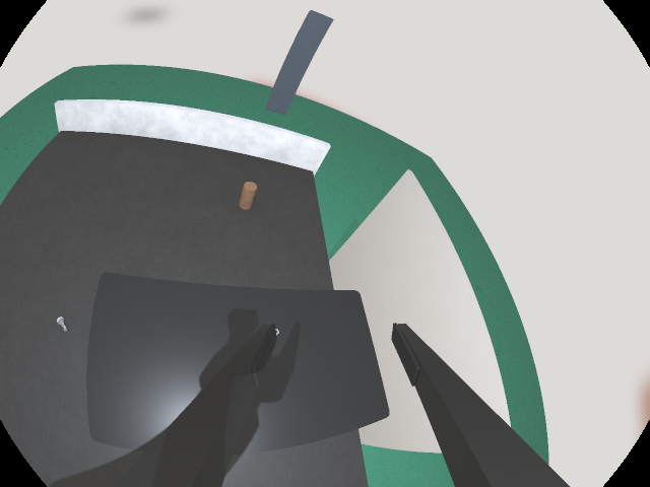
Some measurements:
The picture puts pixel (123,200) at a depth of 35cm.
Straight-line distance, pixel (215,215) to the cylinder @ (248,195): 8cm.
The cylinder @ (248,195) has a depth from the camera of 45cm.
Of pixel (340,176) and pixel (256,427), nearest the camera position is pixel (256,427).
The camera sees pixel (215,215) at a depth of 44cm.
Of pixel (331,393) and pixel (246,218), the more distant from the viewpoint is pixel (246,218).
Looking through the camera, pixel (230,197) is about 48cm away.
